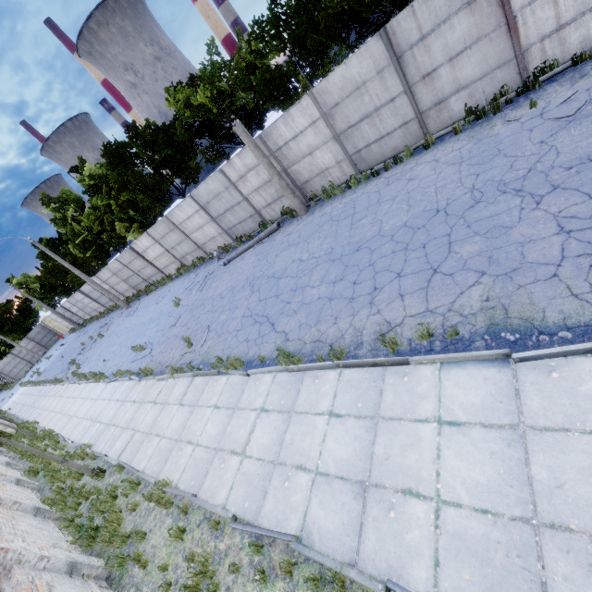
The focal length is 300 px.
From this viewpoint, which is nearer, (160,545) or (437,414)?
(437,414)

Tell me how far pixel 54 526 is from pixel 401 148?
17.1 metres

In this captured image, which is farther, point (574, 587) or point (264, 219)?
point (264, 219)

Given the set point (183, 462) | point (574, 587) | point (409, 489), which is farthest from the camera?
point (183, 462)

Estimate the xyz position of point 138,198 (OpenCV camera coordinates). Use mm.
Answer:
(-12138, -7511, 22781)

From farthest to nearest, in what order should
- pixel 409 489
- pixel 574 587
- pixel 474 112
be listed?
pixel 474 112
pixel 409 489
pixel 574 587

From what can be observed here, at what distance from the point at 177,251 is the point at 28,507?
15.6 metres

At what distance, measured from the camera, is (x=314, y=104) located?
440 inches

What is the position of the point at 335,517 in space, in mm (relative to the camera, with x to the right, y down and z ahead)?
(582, 3277, 4379)

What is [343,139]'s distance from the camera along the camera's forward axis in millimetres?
11844

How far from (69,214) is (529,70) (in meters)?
34.4

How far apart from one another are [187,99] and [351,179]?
11.8 meters

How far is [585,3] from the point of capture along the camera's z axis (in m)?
7.53

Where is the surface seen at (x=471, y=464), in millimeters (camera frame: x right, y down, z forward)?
(2253, 2170, 3805)

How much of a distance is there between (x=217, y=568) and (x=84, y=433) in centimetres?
1171

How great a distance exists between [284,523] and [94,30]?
113 meters

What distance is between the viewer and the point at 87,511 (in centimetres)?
888

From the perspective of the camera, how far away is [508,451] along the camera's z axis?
12.0ft

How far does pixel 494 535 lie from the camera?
3270mm

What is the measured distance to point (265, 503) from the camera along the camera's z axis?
209 inches

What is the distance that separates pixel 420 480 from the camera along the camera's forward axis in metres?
4.04

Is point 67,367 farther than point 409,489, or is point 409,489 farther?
point 67,367

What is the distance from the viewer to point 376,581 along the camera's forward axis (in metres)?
3.64
